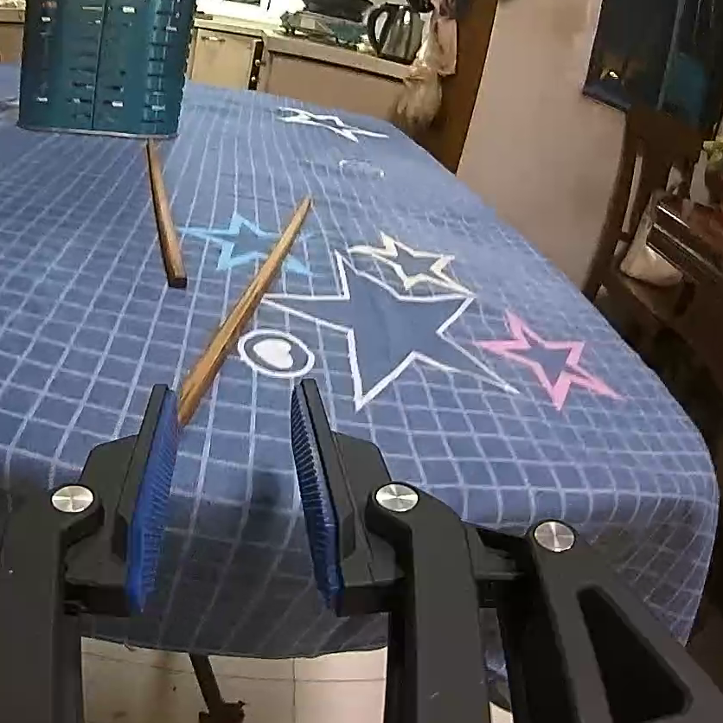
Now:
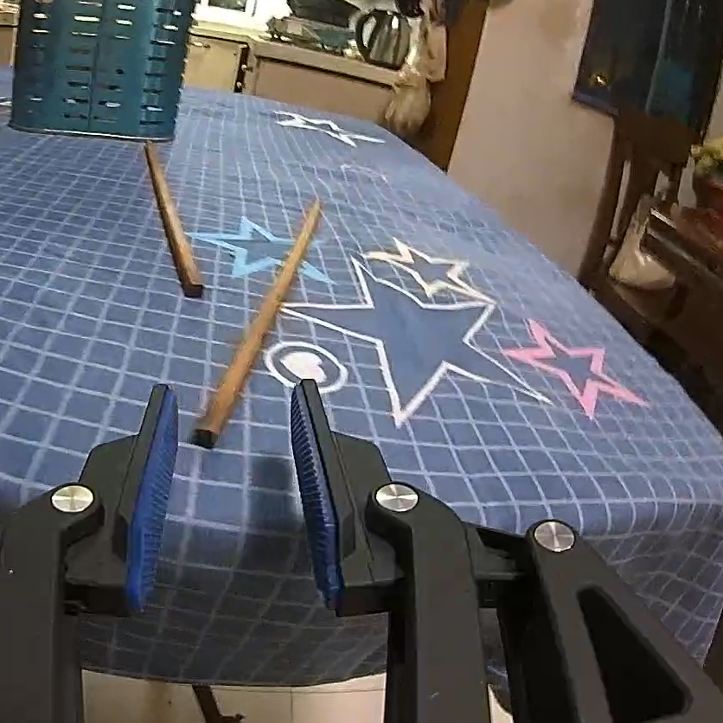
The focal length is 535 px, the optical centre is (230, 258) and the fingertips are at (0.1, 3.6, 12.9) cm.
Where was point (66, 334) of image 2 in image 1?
[56, 321]
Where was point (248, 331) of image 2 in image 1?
[226, 320]
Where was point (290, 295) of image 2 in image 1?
[270, 286]
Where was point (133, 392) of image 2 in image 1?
[112, 372]
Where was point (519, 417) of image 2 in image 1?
[482, 406]
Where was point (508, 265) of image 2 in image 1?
[495, 260]
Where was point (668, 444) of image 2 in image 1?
[639, 437]
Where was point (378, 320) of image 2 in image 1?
[353, 311]
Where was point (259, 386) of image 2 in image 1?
[229, 370]
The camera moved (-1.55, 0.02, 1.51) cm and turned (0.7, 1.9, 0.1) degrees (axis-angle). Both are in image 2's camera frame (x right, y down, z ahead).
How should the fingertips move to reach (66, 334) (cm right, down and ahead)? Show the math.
Match in image 1: (56, 321)
Lens distortion: small
Without the rotation = (56, 321) rotated by (-0.7, -1.9, -0.1) degrees = (36, 329)
Parallax in x = 36 − 66 = -30 px
Pixels from centre = 36 − 230 = -194 px
Depth = (focal length × move right − pixels from centre × move ahead) ÷ parallax = (535 × (-1.55) − (-194) × 1.51) ÷ (-30) = (-829.25 − (-292.94)) ÷ (-30) = -536.31 ÷ (-30) = 17.9 cm
Right of the camera ≈ -5.7 cm
Down from the camera ≈ 2.7 cm
From the fingertips = (right, down, depth) − fingertips = (-5.7, 2.7, 17.9) − (0.1, 3.6, 12.9) = (-5.8, -0.9, 5.0) cm
Would closing now pinch that exact spot? no
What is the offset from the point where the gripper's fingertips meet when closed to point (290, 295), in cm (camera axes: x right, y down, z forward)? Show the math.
Match in image 1: (270, 286)
Lens distortion: small
Without the rotation = (270, 286) rotated by (-0.7, -1.9, -0.1) degrees = (252, 292)
Parallax in x = 252 − 290 = -38 px
Pixels from centre = 252 − 230 = 22 px
Depth = (focal length × move right − pixels from centre × move ahead) ÷ parallax = (535 × (-1.55) − 22 × 1.51) ÷ (-38) = (-829.25 − 33.22) ÷ (-38) = -862.47 ÷ (-38) = 22.7 cm
Right of the camera = (x − centre x) × depth ÷ focal length = (290 − 230) × 22.7 ÷ 535 = 2.5 cm
Down from the camera = (y − centre y) × depth ÷ focal length = (295 − 258) × 22.7 ÷ 535 = 1.6 cm
From the fingertips = (right, down, depth) − fingertips = (2.5, 1.6, 22.7) − (0.1, 3.6, 12.9) = (2.4, -2.0, 9.8) cm
Would closing now pinch that exact spot? no
